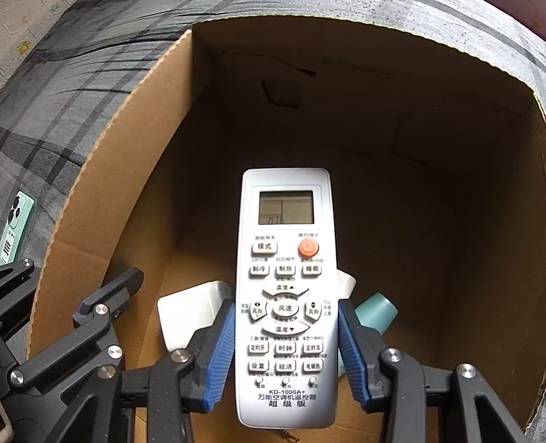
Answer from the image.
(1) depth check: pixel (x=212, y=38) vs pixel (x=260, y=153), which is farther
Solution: Pixel (x=260, y=153)
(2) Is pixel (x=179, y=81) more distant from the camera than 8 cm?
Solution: Yes
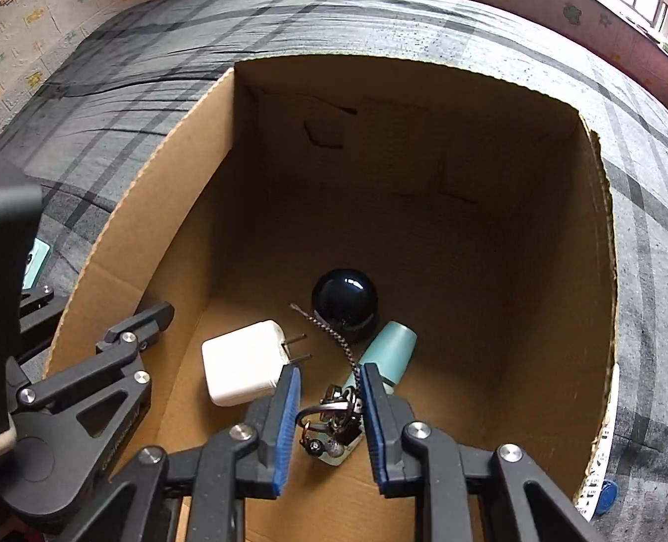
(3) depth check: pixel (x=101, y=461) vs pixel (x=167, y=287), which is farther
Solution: Pixel (x=167, y=287)
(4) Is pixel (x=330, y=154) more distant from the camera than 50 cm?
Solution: No
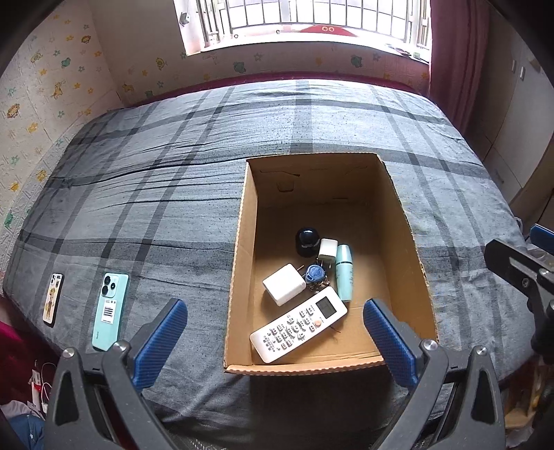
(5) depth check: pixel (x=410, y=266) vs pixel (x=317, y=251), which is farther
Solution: Pixel (x=317, y=251)
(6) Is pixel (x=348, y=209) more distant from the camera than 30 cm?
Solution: Yes
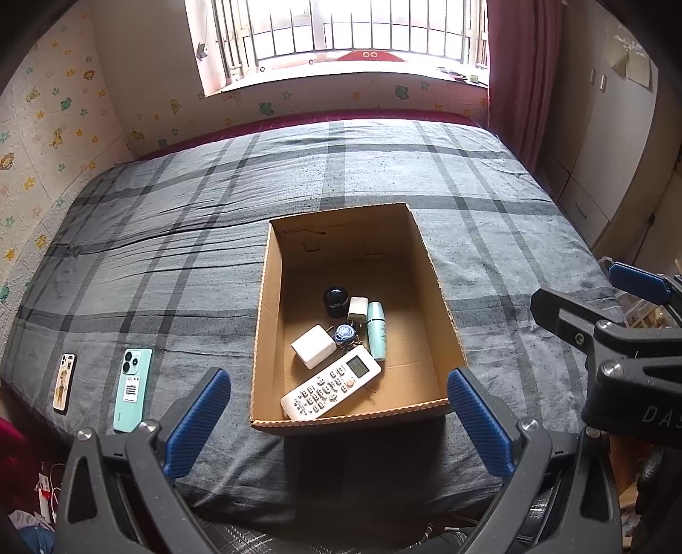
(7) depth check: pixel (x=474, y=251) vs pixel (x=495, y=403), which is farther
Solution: Pixel (x=474, y=251)
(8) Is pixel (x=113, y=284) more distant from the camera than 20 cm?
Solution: Yes
